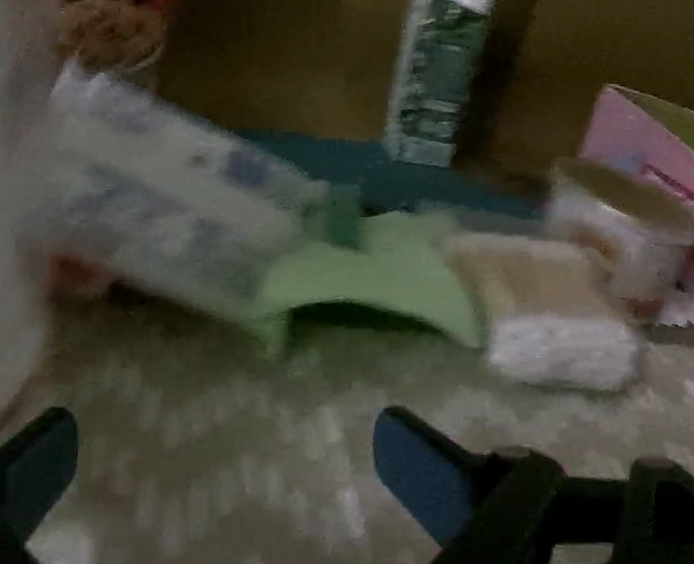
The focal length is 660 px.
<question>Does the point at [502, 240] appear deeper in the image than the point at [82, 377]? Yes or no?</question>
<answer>yes</answer>
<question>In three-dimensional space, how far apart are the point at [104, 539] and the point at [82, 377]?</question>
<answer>6.1 centimetres</answer>
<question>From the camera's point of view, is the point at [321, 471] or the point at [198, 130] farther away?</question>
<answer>the point at [198, 130]</answer>
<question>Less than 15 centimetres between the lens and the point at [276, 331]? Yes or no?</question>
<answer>no</answer>
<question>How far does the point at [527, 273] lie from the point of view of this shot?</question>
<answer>24.6 centimetres</answer>
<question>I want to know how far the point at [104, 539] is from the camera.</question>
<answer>14.3 centimetres</answer>
